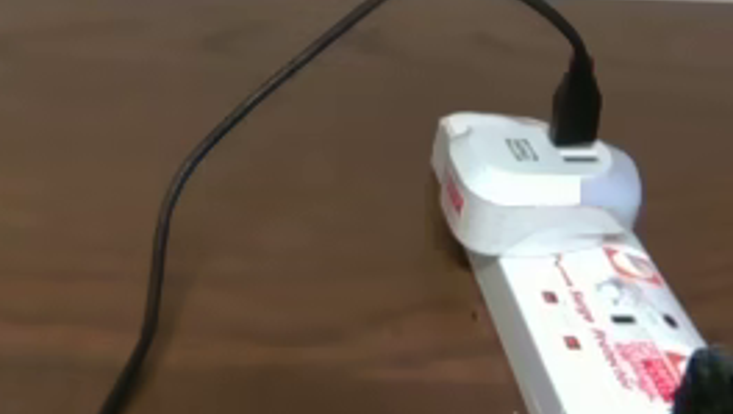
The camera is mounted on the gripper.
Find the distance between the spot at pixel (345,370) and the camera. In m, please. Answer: 0.337 m
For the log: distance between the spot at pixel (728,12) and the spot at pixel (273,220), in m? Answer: 0.410 m
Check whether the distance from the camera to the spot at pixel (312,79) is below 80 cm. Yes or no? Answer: yes
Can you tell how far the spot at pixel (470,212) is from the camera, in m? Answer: 0.359 m
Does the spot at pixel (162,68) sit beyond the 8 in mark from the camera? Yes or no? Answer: yes
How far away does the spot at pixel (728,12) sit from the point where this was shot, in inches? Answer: 26.0 in
